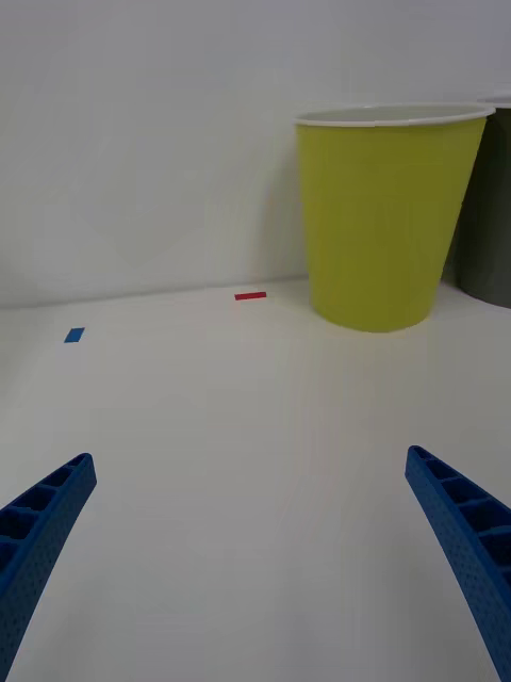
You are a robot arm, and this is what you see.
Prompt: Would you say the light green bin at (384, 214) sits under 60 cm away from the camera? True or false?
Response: True.

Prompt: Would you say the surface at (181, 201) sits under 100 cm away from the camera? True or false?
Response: True.

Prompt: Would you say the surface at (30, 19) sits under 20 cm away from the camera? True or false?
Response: False.

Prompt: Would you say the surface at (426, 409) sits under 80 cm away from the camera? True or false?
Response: True.

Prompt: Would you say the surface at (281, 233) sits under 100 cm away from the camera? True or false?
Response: True.

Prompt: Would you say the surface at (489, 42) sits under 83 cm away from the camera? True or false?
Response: True.

